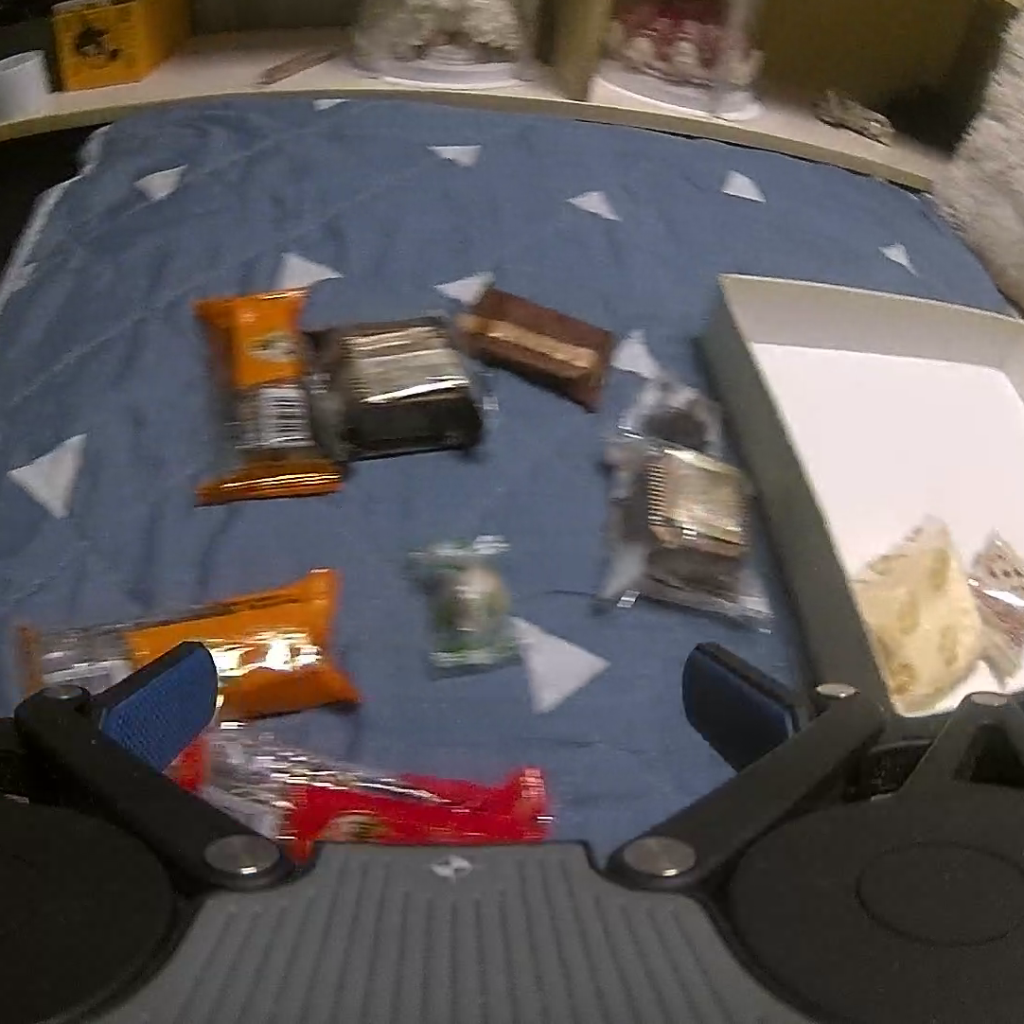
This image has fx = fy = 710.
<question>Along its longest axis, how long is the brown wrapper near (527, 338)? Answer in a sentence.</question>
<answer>I'd guess 8.2 cm.</answer>
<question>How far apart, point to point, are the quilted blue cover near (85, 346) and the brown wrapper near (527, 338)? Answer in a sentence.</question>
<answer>I'd say 24.1 cm.</answer>
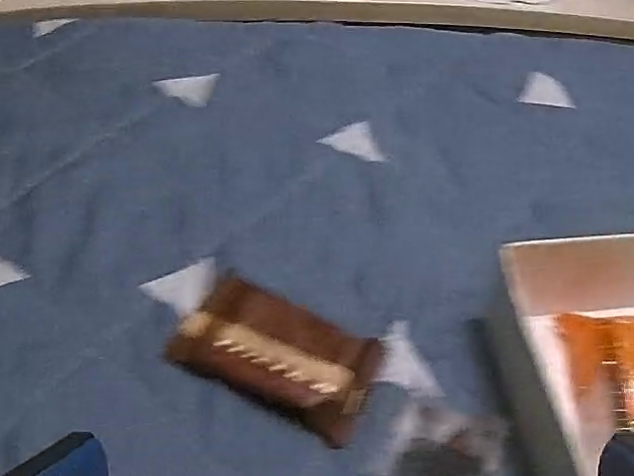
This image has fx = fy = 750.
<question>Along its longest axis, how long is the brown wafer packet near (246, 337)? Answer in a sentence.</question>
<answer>I'd guess 8.4 cm.</answer>
